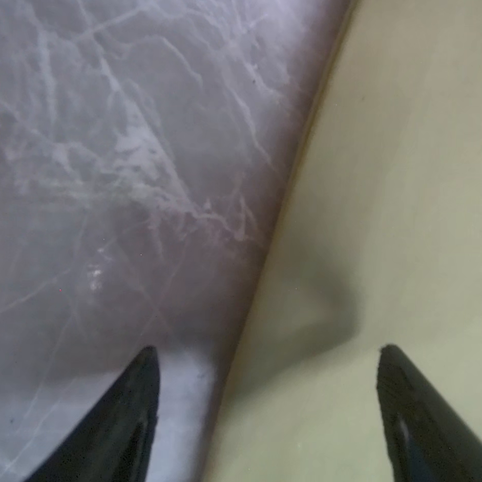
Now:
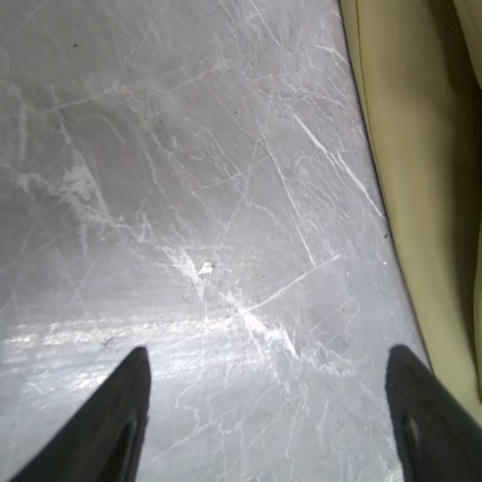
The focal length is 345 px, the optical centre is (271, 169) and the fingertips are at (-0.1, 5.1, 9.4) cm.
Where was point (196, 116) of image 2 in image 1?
[322, 22]
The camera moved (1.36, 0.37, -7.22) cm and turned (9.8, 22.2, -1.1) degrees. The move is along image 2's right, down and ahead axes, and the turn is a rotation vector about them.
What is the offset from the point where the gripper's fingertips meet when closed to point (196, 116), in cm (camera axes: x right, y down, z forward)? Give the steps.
In image 1: (322, 22)
Lens distortion: small
With the camera's turn undone = (322, 22) rotated by (-9.8, -22.2, 1.1) degrees = (189, 86)
Shift in y = 86 − 116 = -30 px
Pixels from centre = 86 − 169 = -83 px
Depth = (focal length × move down − pixels from centre × move ahead) / shift = (345 × 0.37 − (-83) × (-7.22)) / (-30) = (127.65 − 599.26) / (-30) = -471.61 / (-30) = 15.7 cm
Right of the camera = (x − centre x) × depth / focal length = (196 − 271) × 15.7 / 345 = -3.4 cm
Down from the camera = (y − centre y) × depth / focal length = (116 − 169) × 15.7 / 345 = -2.4 cm
Offset = (right, down, depth) − fingertips = (-3.4, -2.4, 15.7) − (-0.1, 5.1, 9.4) = (-3.3, -7.5, 6.3) cm
Between the fingers? no
